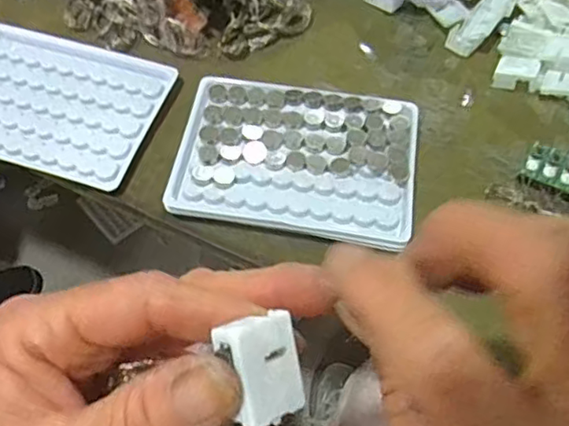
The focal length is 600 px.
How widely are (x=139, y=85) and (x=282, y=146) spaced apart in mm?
103

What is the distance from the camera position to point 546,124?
369 mm

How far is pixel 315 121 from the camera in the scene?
341 millimetres

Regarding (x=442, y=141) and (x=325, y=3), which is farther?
(x=325, y=3)

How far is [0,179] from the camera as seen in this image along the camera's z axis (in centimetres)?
115.6

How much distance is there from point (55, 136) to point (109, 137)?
0.03m

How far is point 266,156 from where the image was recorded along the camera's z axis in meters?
0.33

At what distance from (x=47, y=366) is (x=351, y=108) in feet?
0.77

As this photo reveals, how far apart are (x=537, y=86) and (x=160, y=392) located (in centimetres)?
31.2

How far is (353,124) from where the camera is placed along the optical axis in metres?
0.34

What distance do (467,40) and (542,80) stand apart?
0.05 meters

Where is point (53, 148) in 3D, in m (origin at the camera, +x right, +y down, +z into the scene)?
(-0.134, -0.038, 0.343)

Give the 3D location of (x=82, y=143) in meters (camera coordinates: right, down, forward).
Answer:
(-0.118, -0.041, 0.346)

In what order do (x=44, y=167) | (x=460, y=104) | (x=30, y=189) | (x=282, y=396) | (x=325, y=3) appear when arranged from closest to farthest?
(x=282, y=396) < (x=44, y=167) < (x=460, y=104) < (x=325, y=3) < (x=30, y=189)

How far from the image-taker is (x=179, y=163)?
328 millimetres

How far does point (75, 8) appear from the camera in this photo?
0.40m

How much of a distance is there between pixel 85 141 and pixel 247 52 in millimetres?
120

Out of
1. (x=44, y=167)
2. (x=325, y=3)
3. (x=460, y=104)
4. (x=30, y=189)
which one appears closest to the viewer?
(x=44, y=167)

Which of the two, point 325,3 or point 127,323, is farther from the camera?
point 325,3

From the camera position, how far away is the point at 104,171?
335mm

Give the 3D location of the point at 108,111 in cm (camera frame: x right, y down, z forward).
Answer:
(-10.6, -6.1, 35.7)

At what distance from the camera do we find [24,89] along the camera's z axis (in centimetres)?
36.4

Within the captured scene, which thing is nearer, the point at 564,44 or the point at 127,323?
the point at 127,323
